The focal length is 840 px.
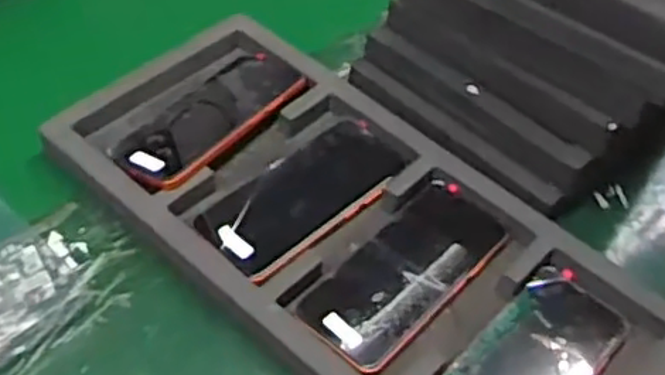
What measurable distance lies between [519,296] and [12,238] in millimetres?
383

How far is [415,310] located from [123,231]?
0.235m

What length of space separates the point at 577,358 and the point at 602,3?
251 mm

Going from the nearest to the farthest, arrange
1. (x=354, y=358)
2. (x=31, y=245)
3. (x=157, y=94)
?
(x=354, y=358) < (x=31, y=245) < (x=157, y=94)

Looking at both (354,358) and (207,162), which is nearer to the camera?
(354,358)

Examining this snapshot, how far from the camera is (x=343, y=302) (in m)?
0.609

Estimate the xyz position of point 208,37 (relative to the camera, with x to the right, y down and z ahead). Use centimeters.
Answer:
(-11.4, -13.8, 78.0)

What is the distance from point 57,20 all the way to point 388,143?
93.5 cm

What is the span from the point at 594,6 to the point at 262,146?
0.947 feet

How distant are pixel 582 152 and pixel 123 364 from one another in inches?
15.05

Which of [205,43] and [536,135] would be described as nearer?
[536,135]

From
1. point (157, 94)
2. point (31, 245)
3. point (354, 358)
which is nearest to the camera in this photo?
point (354, 358)

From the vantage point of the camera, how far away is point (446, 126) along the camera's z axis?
2.380 feet

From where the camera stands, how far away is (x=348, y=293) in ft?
2.013

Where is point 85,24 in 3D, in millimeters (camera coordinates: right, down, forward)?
(-426, -281, 1469)

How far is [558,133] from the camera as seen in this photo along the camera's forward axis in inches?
26.50

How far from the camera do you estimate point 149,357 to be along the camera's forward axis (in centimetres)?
60.4

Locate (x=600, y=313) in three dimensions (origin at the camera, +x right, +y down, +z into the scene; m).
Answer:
(0.198, 0.093, 0.616)

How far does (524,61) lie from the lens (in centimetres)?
67.2

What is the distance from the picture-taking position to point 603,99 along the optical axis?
0.637 metres

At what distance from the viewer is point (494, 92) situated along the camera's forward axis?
0.693 meters

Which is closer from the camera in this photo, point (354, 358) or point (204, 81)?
point (354, 358)

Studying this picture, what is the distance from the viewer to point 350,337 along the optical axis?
1.935ft
